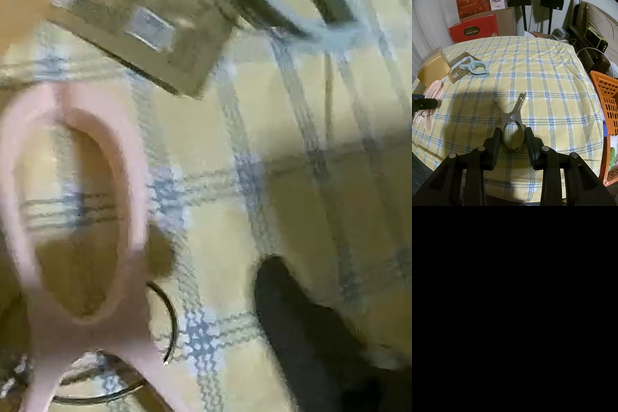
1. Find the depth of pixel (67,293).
5.4 inches.
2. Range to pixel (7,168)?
5.3 inches.
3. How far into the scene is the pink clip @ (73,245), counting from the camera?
5.6 inches.
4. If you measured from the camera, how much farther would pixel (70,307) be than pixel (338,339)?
2.0 inches.
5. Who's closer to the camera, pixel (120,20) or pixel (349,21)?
Pixel (120,20).
